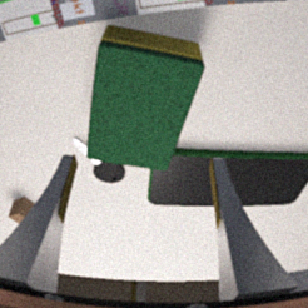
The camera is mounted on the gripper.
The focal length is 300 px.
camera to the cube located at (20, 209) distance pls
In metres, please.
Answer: The cube located at (20, 209) sits about 0.274 m away.
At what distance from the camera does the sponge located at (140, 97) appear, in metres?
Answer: It's 0.160 m away.
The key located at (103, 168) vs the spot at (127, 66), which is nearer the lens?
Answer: The closer one is the spot at (127, 66).
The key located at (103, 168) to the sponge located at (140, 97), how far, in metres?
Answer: approx 0.099 m
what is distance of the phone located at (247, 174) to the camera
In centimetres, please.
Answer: It's 24.1 cm away.
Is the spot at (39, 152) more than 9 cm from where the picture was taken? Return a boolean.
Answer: True
